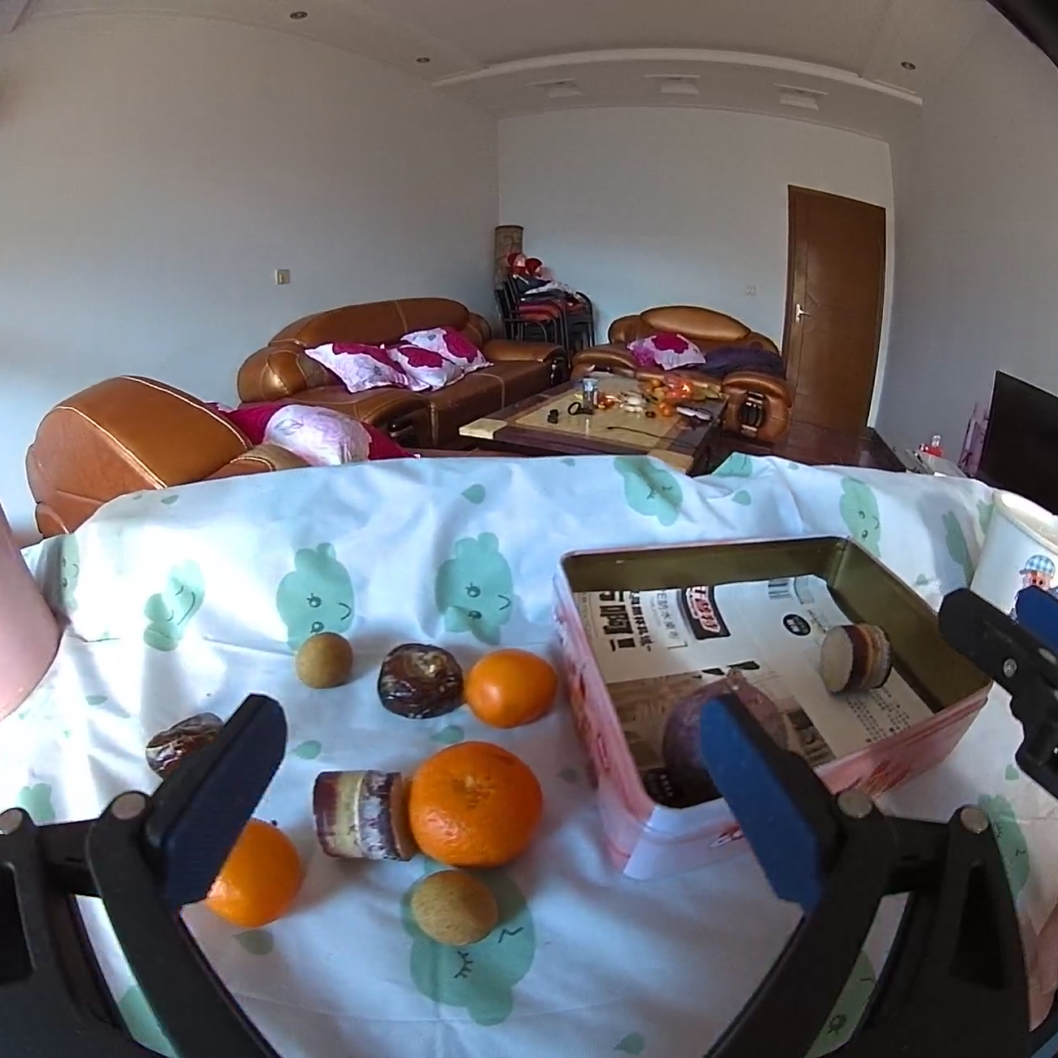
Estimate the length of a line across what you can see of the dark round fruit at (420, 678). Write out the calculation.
True size ≈ 3.4 cm
Edges: (420, 644), (420, 718)
Apparent size = 718 − 644 = 74 px
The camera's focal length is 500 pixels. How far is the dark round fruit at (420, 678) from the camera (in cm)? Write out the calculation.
Depth = focal length × true size ÷ apparent size = 500 × 3.4 ÷ 74 = 23.0 cm
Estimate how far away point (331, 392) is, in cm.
215.6
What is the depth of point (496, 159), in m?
3.604
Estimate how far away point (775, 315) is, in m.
3.326
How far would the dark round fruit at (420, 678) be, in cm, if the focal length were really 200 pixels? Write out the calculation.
Depth = focal length × true size ÷ apparent size = 200 × 3.4 ÷ 74 = 9.2 cm
